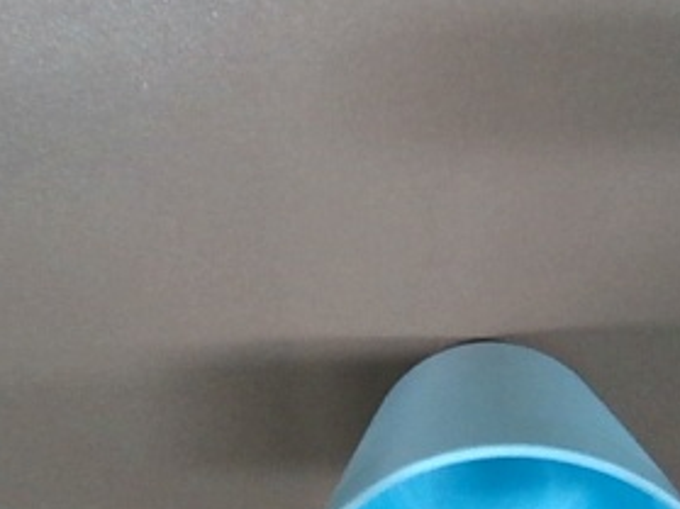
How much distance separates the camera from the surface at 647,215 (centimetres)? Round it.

22

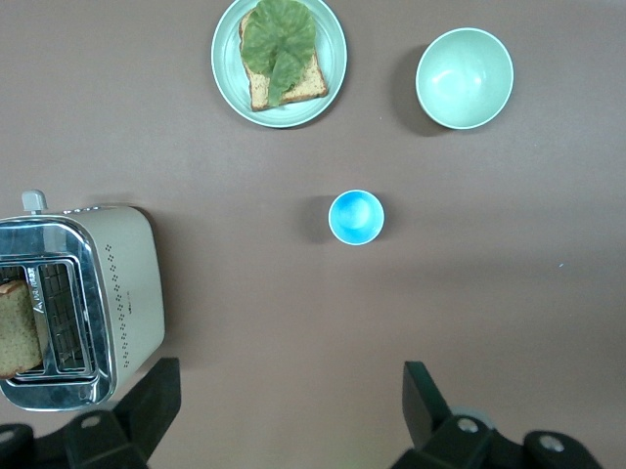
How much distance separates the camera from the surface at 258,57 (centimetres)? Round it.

54

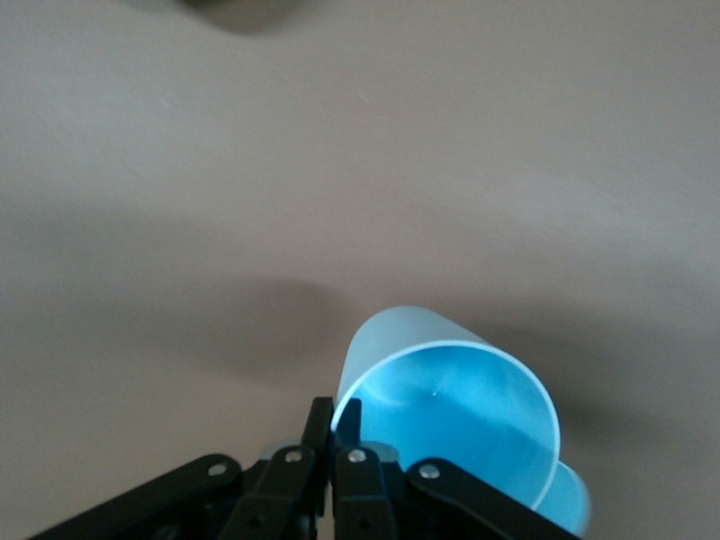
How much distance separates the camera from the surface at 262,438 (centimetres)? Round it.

35

